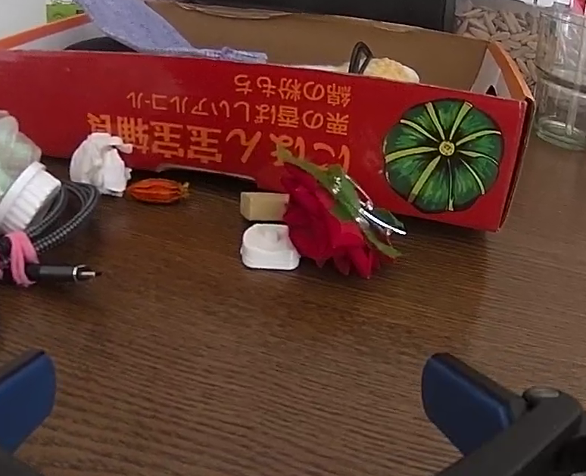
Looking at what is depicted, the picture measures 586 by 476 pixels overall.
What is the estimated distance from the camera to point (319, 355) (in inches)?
8.44

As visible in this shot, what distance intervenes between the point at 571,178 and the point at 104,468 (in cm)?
37.2

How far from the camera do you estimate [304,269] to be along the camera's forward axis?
0.856ft

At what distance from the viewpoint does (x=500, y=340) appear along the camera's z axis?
0.752ft

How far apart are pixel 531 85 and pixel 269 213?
346 mm

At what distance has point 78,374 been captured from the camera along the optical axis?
0.630 ft

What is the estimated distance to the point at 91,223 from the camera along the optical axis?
0.279 m

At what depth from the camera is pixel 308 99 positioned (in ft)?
0.883

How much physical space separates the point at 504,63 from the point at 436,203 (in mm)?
138

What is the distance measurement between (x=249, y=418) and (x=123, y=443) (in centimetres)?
4.3

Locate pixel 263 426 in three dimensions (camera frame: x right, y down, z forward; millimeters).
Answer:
(-9, 63, 183)

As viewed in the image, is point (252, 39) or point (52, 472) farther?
point (252, 39)

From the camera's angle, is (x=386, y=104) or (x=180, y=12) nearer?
(x=386, y=104)

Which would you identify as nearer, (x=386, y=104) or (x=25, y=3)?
(x=386, y=104)

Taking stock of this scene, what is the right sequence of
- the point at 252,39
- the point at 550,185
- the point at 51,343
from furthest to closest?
the point at 252,39, the point at 550,185, the point at 51,343

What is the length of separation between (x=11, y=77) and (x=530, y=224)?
1.077 ft

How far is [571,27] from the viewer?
0.413 metres

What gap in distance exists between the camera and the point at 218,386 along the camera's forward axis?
0.644 ft

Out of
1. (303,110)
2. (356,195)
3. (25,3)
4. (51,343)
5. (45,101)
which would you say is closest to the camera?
(51,343)

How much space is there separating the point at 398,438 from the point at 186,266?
125 mm

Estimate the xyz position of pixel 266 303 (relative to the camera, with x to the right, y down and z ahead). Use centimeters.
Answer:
(-1.1, 2.8, 23.9)

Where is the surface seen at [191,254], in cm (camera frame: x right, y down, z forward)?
(-4.8, 0.8, 26.6)

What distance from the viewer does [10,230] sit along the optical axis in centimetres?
23.7
